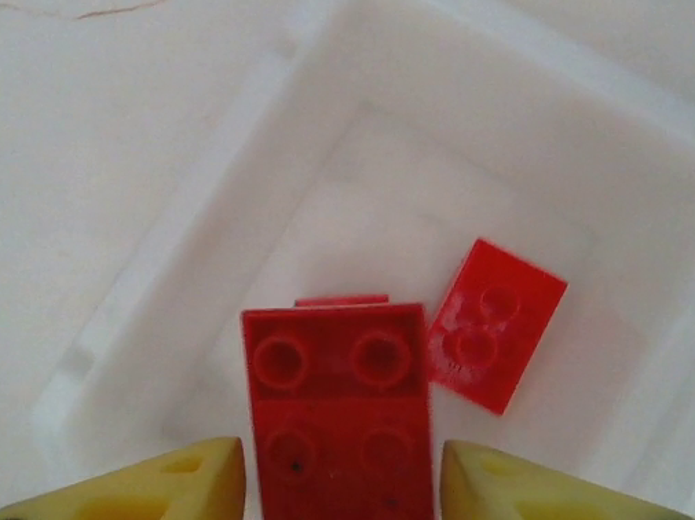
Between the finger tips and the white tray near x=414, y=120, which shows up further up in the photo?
The white tray near x=414, y=120 is further up in the photo.
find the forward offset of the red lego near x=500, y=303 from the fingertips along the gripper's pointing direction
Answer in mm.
Looks like 76mm.
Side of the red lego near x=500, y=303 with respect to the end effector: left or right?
Confirmed: right.
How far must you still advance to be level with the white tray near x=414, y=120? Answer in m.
Approx. 0.133m.
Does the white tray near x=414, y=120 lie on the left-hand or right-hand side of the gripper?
It's right for the white tray near x=414, y=120.
